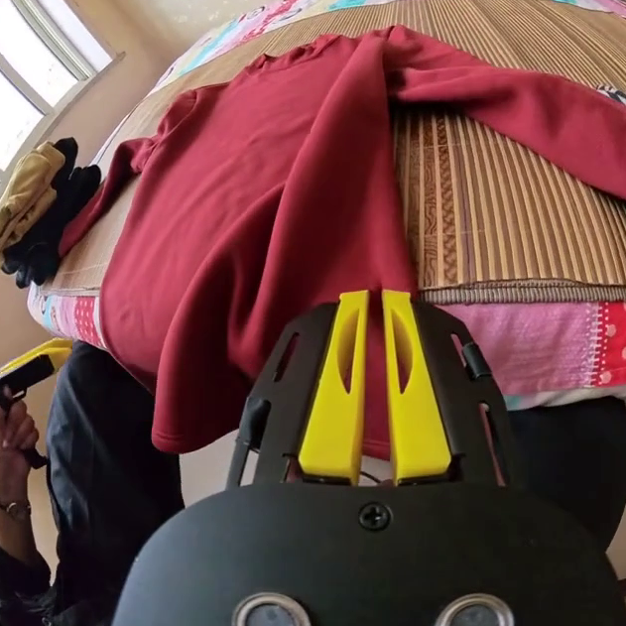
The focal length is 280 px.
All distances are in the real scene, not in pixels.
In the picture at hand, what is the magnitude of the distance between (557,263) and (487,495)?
0.17 metres

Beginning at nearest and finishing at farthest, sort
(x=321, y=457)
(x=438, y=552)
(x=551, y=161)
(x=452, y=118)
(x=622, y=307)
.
(x=438, y=552) < (x=321, y=457) < (x=622, y=307) < (x=551, y=161) < (x=452, y=118)

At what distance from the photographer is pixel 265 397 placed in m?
0.08

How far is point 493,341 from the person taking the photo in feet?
0.51

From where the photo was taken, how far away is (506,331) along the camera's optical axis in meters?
0.15

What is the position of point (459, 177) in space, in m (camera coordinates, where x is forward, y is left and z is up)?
(0.187, -0.114, 0.111)

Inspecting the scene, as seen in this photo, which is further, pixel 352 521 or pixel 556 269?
pixel 556 269

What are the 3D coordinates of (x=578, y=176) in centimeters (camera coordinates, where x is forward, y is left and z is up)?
(13.7, -20.7, 11.2)

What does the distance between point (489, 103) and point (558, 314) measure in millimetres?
197

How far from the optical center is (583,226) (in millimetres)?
132

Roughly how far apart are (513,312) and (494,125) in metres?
0.18

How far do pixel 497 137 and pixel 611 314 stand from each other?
0.604 feet

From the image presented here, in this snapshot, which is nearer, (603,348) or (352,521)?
(352,521)

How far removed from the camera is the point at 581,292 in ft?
0.41

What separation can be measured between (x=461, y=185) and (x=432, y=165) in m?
0.04

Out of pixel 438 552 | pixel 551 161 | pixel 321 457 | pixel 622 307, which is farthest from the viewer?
pixel 551 161

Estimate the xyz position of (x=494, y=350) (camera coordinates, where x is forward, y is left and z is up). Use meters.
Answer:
(0.155, -0.117, -0.026)

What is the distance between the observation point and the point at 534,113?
143 millimetres

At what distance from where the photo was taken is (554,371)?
14.1cm

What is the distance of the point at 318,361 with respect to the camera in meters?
0.09

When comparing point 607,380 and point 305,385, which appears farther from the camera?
point 607,380

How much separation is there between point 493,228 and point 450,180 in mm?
58

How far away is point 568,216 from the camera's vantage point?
0.14 m
